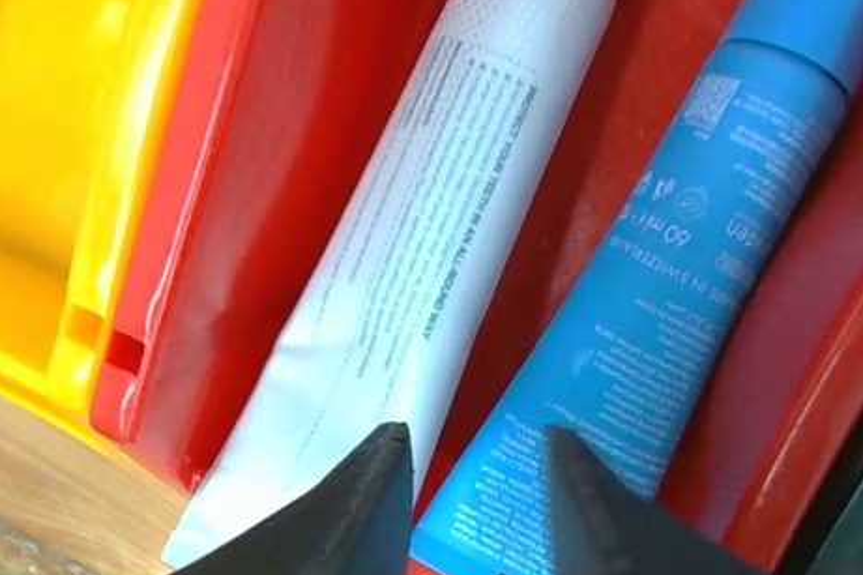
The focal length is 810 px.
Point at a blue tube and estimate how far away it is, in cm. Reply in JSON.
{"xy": [609, 383], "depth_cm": 15.9}
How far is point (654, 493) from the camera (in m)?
0.166
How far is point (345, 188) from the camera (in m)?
0.188
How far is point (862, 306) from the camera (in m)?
0.117
